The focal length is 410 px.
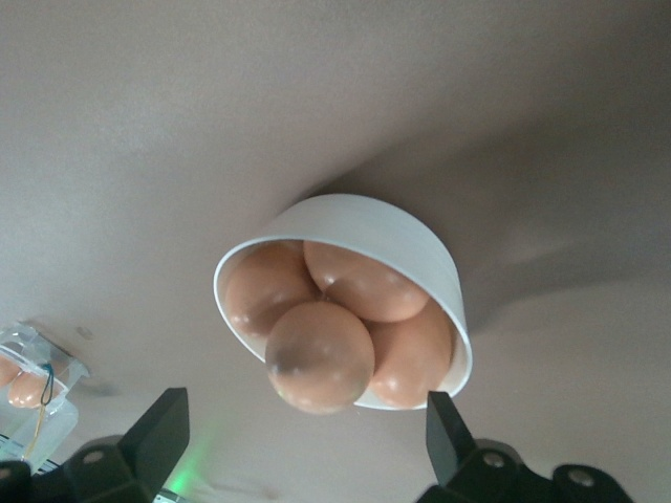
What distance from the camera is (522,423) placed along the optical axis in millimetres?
266

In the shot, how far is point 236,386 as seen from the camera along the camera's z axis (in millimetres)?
383

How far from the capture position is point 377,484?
44.6 cm

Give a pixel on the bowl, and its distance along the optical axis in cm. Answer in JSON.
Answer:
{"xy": [393, 224], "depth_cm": 15.7}

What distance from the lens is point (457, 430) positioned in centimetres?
11.9

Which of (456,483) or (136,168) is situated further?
(136,168)

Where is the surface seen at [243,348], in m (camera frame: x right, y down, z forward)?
(-0.075, 0.076, 0.324)

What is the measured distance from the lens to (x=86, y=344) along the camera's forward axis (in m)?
0.446

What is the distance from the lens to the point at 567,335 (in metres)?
0.198

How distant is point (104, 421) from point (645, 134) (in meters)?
0.830

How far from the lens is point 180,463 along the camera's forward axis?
72.5cm

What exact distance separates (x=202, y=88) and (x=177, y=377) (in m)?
0.338

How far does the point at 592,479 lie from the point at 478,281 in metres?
0.106

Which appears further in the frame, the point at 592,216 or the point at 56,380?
the point at 56,380

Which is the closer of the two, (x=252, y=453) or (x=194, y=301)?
(x=194, y=301)

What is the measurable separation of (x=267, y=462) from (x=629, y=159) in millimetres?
537

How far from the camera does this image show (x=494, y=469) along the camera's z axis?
100 millimetres

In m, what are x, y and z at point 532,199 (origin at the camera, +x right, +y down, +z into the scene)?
(0.075, -0.021, 0.156)
